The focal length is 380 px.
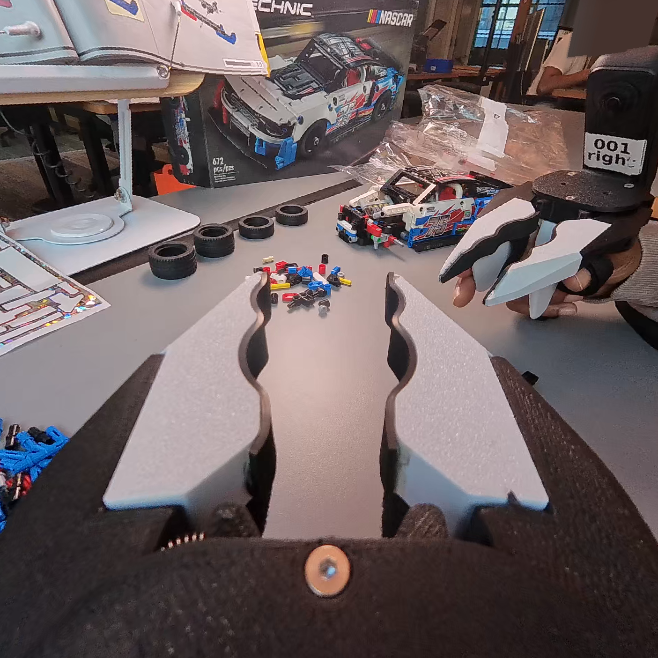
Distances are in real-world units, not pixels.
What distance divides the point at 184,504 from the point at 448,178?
0.47 m

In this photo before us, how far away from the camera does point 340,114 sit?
63.1 cm

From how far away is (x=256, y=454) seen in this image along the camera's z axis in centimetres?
7.2

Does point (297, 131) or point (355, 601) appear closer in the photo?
point (355, 601)

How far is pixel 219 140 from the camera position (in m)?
0.55

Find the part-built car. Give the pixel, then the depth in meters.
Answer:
(410, 211), 0.429 meters

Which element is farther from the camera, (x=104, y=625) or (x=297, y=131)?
(x=297, y=131)

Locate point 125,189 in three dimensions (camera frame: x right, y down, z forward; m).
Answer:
(-0.257, -0.177, 0.469)

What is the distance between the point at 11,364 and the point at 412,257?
37.5cm

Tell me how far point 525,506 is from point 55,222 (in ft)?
1.73

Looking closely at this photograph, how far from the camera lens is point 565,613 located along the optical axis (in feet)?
0.16

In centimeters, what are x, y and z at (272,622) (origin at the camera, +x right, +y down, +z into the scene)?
(-0.7, 3.5, 4.7)

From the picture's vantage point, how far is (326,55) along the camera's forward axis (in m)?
0.56

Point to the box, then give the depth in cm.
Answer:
[299, 82], 56.2 cm

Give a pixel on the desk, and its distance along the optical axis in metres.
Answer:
[610, 423], 0.253 metres

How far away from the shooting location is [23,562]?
0.06 metres

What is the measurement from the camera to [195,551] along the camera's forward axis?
0.05 meters

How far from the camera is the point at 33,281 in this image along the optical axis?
13.45 inches

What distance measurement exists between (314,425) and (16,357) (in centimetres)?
22.0
